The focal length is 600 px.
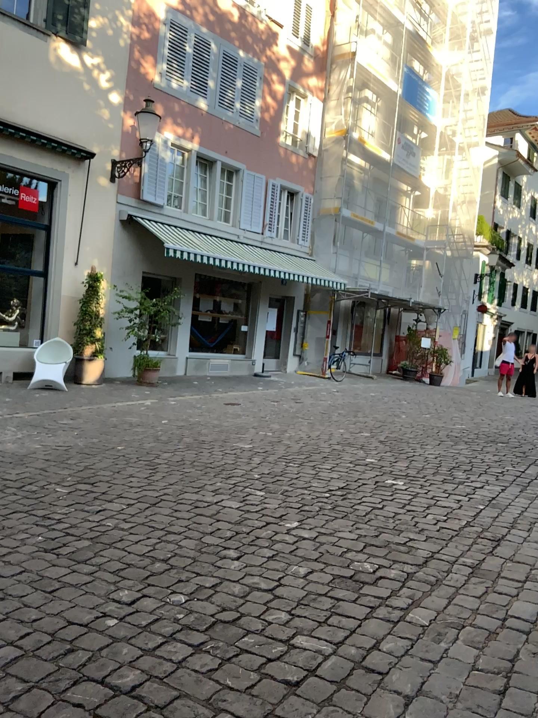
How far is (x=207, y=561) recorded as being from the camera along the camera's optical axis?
9.99ft

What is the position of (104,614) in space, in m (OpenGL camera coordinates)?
(-0.68, -1.08, -2.48)

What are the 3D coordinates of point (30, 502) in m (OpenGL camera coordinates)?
(-1.56, -0.99, -3.96)

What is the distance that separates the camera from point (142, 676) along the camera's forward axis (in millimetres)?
2064

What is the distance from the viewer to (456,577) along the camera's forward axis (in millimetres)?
2912

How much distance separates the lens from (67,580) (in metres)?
2.79

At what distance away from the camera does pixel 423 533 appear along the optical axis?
3520 mm

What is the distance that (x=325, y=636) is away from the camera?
2.34 metres

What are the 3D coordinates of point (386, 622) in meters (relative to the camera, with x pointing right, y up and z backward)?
(0.49, -1.11, -2.45)

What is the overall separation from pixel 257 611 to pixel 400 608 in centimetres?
61

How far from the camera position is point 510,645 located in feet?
7.60

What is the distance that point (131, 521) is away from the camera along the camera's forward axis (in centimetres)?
359

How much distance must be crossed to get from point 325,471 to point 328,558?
1744 mm

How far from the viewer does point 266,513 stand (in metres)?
3.81
